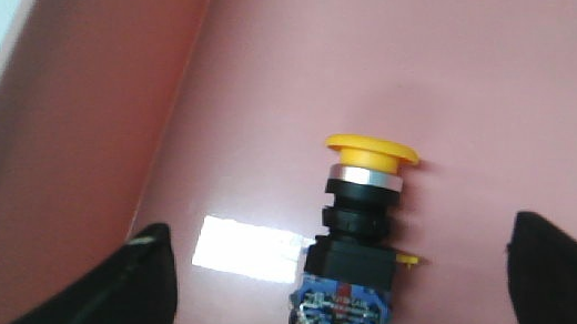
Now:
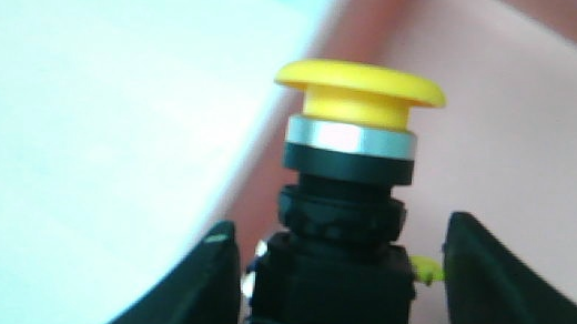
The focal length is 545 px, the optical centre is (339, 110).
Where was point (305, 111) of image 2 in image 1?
moved
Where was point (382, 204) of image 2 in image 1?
on the gripper
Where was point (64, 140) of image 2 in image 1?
out of view
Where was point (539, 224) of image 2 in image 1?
[440, 99]
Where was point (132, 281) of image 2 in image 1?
hidden
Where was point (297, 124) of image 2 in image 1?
moved
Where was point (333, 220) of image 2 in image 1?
moved
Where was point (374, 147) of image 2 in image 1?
moved
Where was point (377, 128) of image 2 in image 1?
moved
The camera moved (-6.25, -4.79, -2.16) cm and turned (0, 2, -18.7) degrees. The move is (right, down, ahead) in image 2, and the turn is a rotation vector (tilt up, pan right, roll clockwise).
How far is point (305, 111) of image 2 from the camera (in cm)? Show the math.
Same point in image 1: it moved, so can't triangulate
Depth ≈ 10.8 cm
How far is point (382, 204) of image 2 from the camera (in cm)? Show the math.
Same point in image 1: it moves with the camera, so can't triangulate
Depth ≈ 10.4 cm
